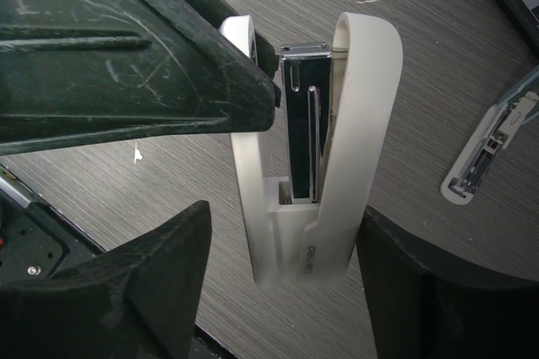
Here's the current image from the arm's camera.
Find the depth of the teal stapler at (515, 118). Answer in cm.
29.8 cm.

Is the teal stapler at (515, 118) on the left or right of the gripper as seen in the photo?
Right.

